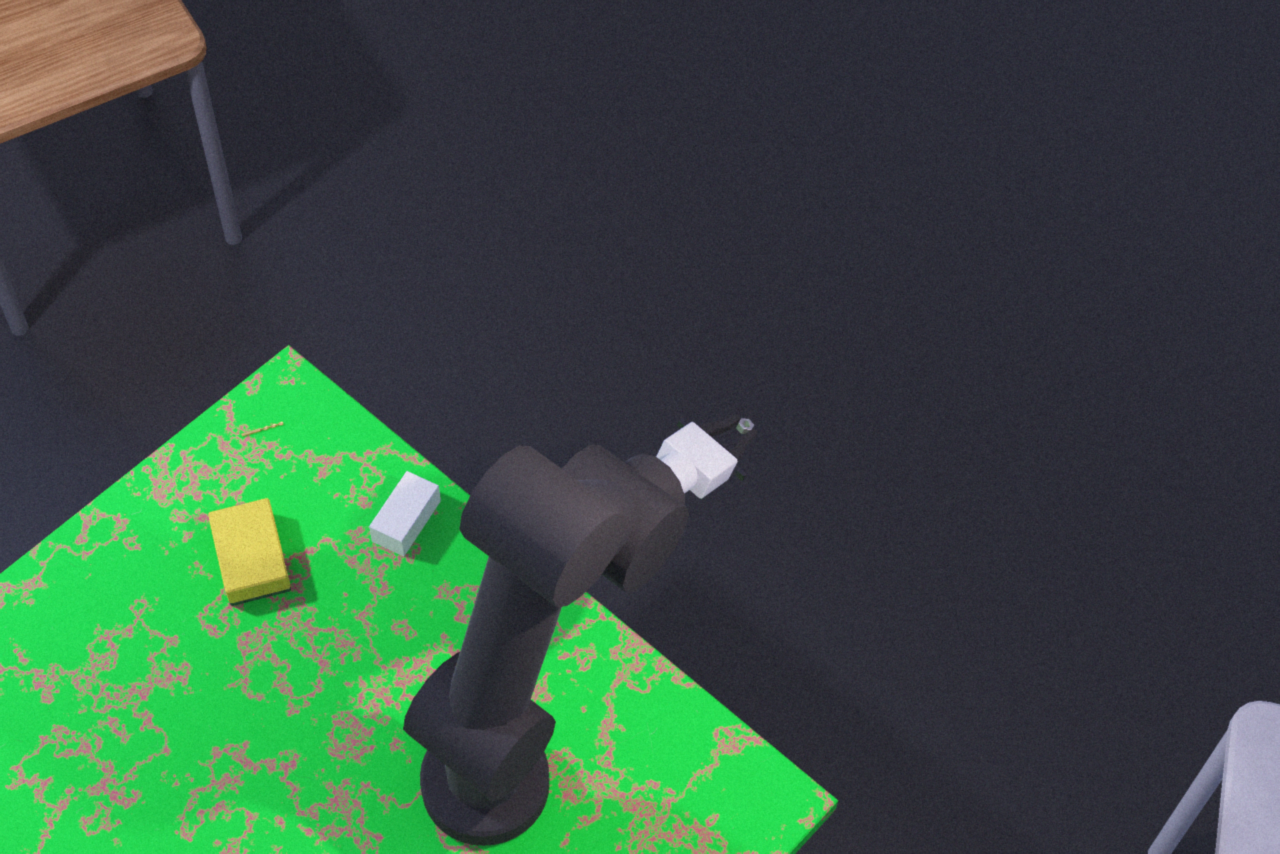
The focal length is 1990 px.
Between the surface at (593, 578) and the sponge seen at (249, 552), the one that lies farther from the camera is the sponge seen at (249, 552).
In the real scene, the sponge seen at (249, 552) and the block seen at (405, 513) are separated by 0.18 m, point to point.
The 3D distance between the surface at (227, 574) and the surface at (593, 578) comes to 0.58 m.
